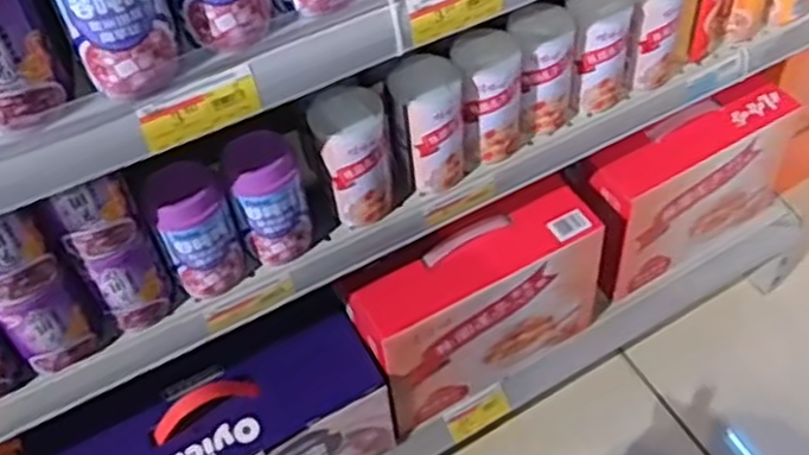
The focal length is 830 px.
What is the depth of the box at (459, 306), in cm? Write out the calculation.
Edge pixels: (376, 359), (602, 224)
True size ≈ 29.4 cm
Size in the image = sqrt((602 - 376)^2 + (359 - 224)^2) = 263 px
Distance from the camera = focal length * true size / size in the image = 830 * 29.4 / 263 = 92.8 cm
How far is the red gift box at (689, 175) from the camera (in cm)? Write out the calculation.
Edge pixels: (598, 217), (801, 106)
True size ≈ 28.4 cm
Size in the image = sqrt((801 - 598)^2 + (217 - 106)^2) = 231 px
Distance from the camera = focal length * true size / size in the image = 830 * 28.4 / 231 = 102.0 cm
